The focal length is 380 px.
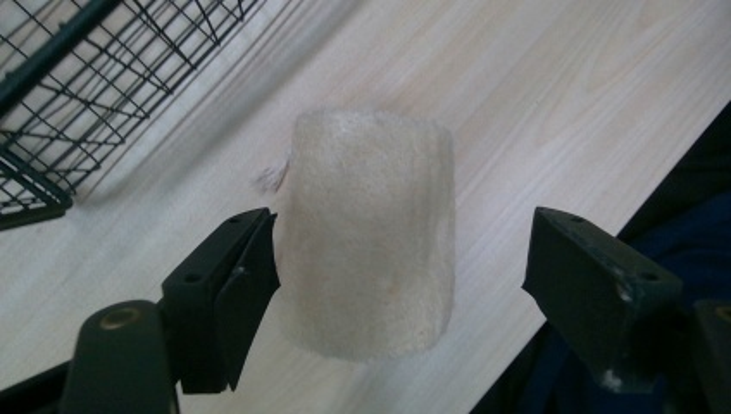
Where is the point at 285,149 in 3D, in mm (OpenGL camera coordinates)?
(-35, 25, -163)

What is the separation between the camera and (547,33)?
18.2 centimetres

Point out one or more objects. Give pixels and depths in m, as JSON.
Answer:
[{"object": "loofah sponge", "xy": [369, 233], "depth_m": 0.114}]

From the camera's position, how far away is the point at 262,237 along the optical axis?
9.0 cm

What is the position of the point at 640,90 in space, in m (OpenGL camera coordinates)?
(0.146, 0.062, -0.197)

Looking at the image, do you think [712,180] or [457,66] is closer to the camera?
[457,66]

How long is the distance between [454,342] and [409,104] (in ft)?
0.398

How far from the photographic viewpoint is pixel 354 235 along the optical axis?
114mm

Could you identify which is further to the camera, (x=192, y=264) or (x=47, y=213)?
(x=47, y=213)

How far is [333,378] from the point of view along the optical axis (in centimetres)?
18.2

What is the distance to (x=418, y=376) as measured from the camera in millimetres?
191

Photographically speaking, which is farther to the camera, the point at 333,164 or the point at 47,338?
the point at 47,338

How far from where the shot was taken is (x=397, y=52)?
0.168 metres

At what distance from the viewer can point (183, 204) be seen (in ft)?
0.513

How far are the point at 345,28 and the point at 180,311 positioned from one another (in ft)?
0.452

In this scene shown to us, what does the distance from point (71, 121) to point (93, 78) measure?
0.019m

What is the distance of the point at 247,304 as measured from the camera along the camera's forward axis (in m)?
0.079
